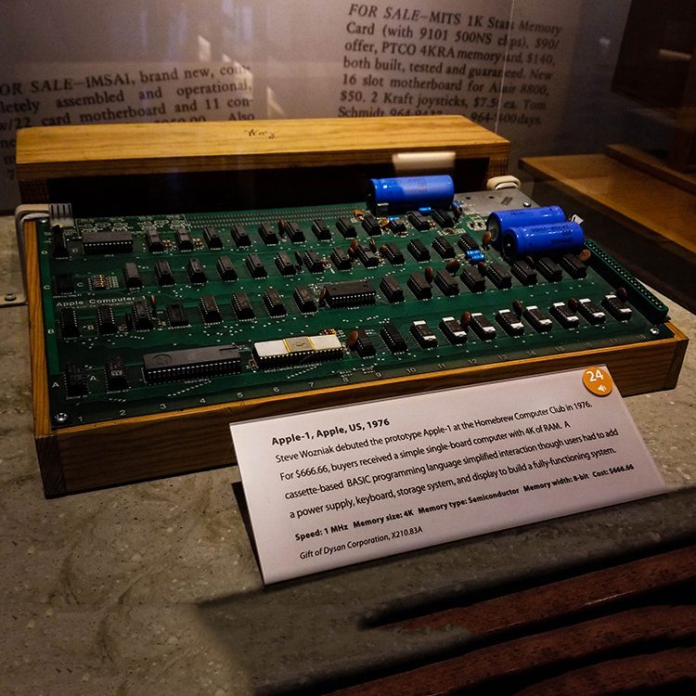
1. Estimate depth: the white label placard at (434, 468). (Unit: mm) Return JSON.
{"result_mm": 611}
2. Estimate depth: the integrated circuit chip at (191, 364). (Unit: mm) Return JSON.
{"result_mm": 634}
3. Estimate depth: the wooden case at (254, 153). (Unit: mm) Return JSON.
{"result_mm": 790}
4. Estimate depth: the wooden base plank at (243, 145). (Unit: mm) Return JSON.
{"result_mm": 798}
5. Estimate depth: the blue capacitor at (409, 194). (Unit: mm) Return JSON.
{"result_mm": 808}
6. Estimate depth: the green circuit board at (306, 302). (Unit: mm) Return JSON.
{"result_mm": 691}
